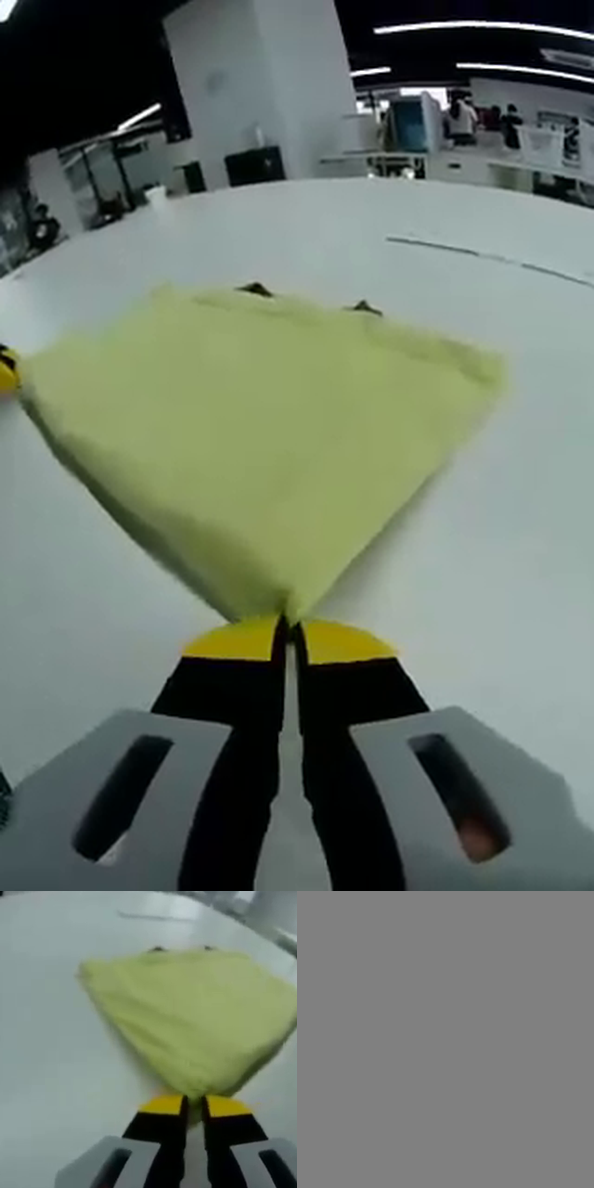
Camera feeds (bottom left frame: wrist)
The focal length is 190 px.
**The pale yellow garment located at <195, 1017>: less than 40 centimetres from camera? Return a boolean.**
True

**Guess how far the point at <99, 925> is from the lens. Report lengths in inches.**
12.8

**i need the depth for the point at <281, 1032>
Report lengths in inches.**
7.5

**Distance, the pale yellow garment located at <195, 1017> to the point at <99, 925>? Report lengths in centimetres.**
29.4

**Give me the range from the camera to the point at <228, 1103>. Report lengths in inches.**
3.9

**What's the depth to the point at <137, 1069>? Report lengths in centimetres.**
14.6

